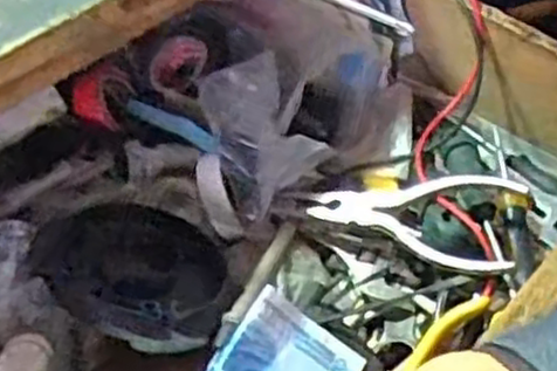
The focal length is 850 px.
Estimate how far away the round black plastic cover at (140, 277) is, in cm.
44.9
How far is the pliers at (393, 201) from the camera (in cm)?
49.6
